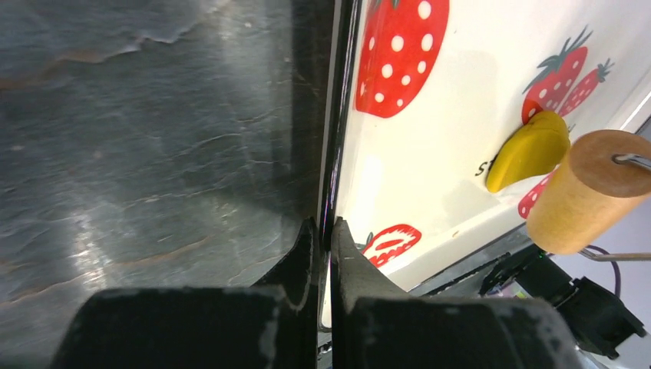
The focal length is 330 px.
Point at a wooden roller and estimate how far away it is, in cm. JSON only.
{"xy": [597, 187], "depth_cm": 16.5}
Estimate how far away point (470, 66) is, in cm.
14.3
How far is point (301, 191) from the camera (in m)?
0.14
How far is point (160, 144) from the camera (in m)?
0.09
